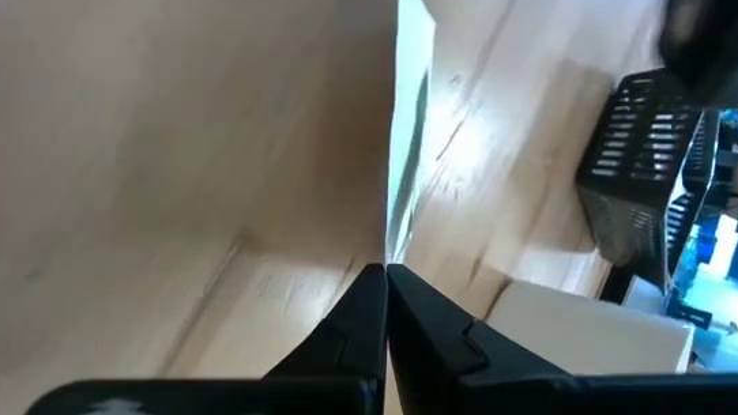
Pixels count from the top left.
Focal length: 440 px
Query: Determine whether the white packet at (399, 147) is positioned at a distance of less than 220 mm from the camera. Yes or no?
Result: yes
Query: Determine whether point (354, 41) is positioned at a distance of less than 54 mm from the camera. Yes or no?
Result: no
Query: Determine whether point (432, 116) is positioned at a distance of less than 310 mm from the camera. Yes or no?
Result: yes
Query: Determine whether point (309, 271) is positioned at a distance of less than 180 mm from the camera. Yes or no?
Result: yes
Query: Determine whether point (48, 257) is positioned at a distance of less than 60 mm from the camera. Yes or no?
Result: no
Query: Determine whether point (350, 255) is positioned at a distance of less than 200 mm from the camera. Yes or no?
Result: yes
Query: Would point (233, 373) be farther from the viewpoint than point (57, 313)? Yes or no?
Result: yes
